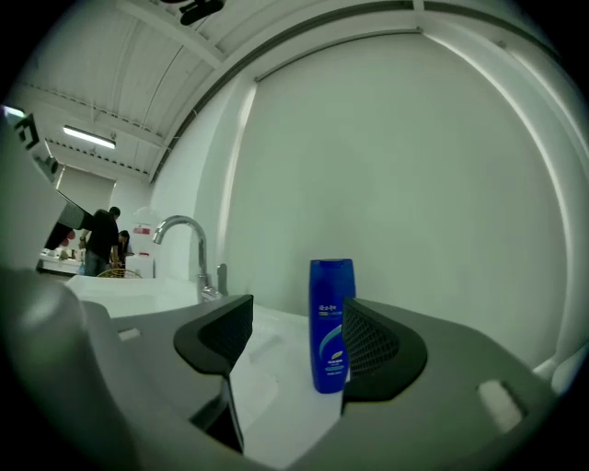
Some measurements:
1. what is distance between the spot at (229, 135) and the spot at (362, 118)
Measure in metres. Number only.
0.750
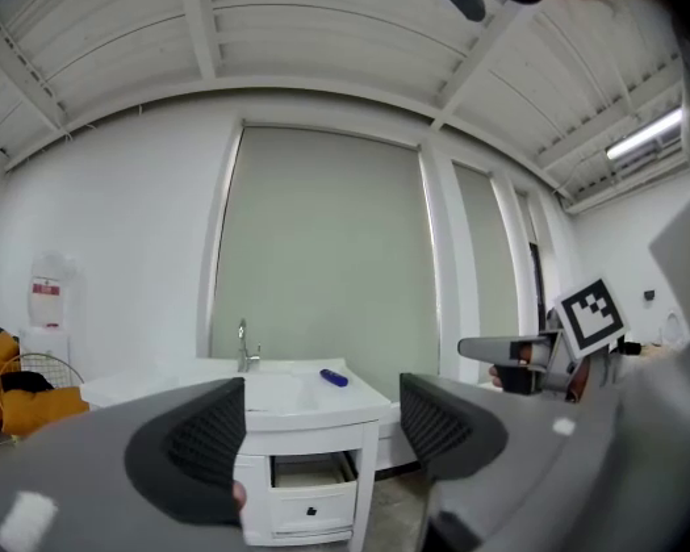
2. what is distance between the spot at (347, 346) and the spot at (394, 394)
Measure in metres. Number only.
0.472
